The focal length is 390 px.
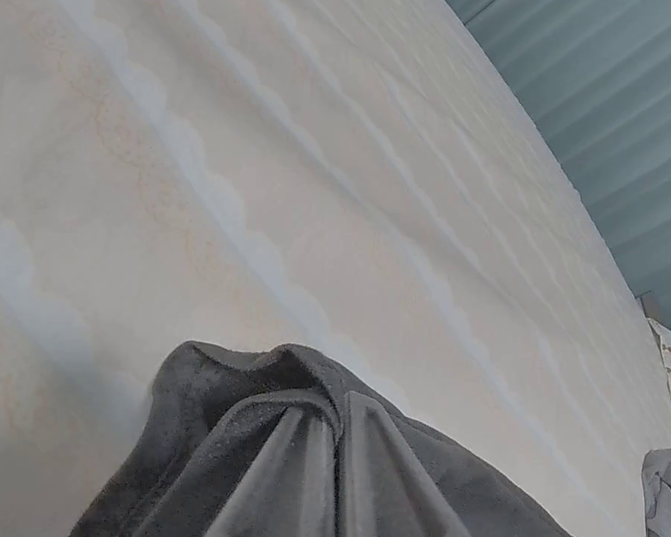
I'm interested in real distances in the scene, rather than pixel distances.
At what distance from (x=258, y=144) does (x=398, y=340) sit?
117mm

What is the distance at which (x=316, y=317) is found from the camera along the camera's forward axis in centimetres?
16.2

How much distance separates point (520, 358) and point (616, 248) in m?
1.395

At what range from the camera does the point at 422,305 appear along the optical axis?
0.703ft

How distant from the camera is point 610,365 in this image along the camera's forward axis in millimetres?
497

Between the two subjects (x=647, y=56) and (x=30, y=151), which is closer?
(x=30, y=151)

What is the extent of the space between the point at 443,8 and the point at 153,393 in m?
1.008

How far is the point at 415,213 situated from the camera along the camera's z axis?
0.250 meters

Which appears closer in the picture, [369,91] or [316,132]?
[316,132]

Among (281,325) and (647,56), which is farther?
(647,56)

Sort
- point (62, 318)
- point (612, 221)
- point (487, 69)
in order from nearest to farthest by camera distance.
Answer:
point (62, 318) < point (487, 69) < point (612, 221)

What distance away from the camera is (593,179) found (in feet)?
3.943

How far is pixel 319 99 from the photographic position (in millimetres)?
225

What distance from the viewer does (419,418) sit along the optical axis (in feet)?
0.594

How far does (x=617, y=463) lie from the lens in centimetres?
37.9

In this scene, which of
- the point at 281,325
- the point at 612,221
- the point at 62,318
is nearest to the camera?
the point at 62,318

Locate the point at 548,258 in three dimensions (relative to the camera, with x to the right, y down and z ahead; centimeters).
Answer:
(26.7, -0.7, 44.8)

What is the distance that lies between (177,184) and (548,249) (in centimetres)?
46.2

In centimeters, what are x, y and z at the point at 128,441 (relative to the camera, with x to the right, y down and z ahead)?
(-5.7, 5.0, 9.8)

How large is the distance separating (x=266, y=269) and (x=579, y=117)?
138.1cm

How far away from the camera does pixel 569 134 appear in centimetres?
115.9

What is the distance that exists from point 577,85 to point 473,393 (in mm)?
1293

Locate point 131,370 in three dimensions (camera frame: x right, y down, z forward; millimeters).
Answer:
(-59, 31, 106)
